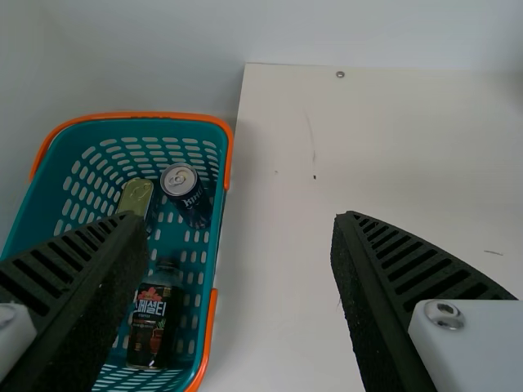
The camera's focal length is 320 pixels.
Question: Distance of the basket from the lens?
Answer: The depth is 52.6 cm.

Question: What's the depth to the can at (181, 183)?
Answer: That's 46.6 cm.

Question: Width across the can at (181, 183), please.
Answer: 5.1 cm

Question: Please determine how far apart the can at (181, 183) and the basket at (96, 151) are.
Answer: Best guess: 17.6 cm.

